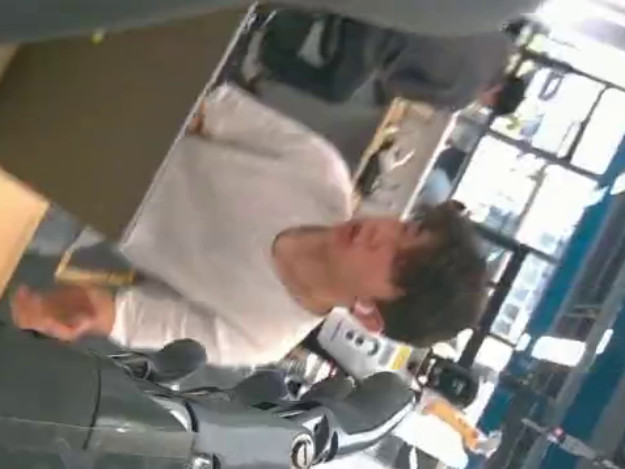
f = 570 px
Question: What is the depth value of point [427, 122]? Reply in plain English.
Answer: Depth: 10.0 ft.

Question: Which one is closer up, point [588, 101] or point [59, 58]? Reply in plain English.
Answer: Closer: point [59, 58]

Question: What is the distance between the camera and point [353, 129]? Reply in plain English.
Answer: I'd estimate 8.6 ft.

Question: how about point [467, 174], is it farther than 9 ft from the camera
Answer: yes

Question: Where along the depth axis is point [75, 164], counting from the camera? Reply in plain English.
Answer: 1.5 ft from the camera.

